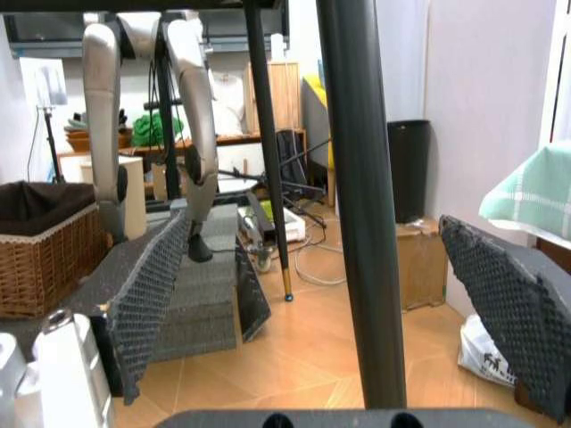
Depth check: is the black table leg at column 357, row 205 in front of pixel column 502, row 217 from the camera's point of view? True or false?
True

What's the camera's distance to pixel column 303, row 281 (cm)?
Roughly 112.3 cm

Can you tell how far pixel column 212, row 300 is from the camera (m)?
Roughly 0.815 m

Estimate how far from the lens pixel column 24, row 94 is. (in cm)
Roughly 207.1 cm

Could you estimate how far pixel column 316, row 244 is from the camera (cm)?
Roughly 142.6 cm

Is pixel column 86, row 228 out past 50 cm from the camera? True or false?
True

